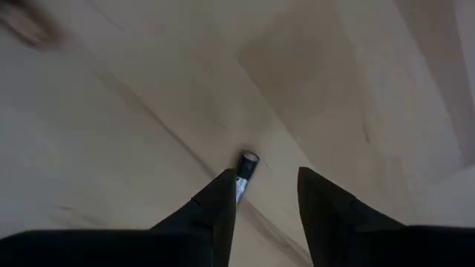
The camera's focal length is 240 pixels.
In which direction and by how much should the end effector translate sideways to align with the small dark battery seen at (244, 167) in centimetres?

left by 0.8 cm

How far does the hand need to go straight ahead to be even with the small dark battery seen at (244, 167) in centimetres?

2.3 cm

